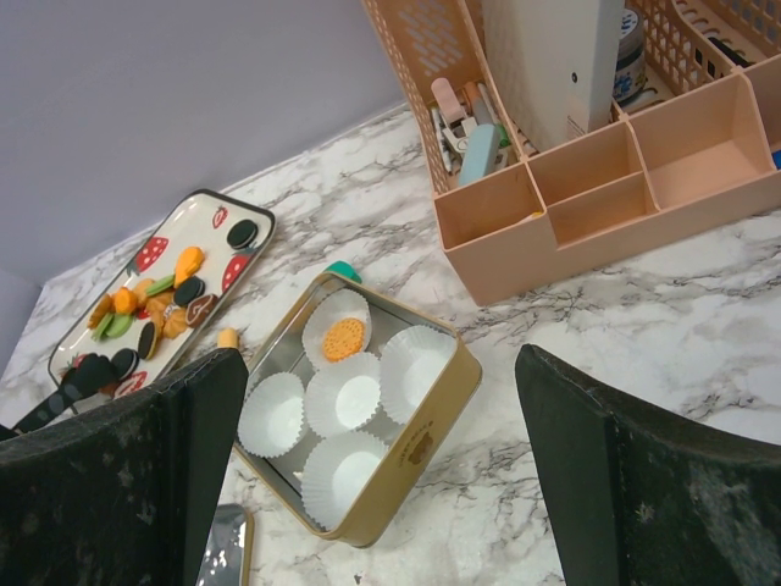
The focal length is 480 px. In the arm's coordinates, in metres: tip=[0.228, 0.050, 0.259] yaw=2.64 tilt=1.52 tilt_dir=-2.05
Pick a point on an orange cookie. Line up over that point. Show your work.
Orange cookie: at (343, 341)
Spot straight below the gripper: (544, 520)
Offset right in the image ≈ -0.155 m
Offset up in the image ≈ 0.173 m
Image right, in the arm's axes = (cos(yaw), sin(yaw)) = (cos(2.64), sin(2.64)) = (-0.877, 0.481)
Image up, in the arm's axes = (-sin(yaw), cos(yaw)) = (-0.481, -0.877)
Move = offset right × image right + offset up × image up = -0.155 × (-0.877, 0.481) + 0.173 × (-0.481, -0.877) = (0.053, -0.226) m
Goal = tip + move = (0.228, 0.050) + (0.053, -0.226) = (0.281, -0.176) m
Distance to move = √(0.053² + (-0.226)²) = 0.232 m
Lined up already (within 0.02 m)? 0.232 ≥ 0.02, so no
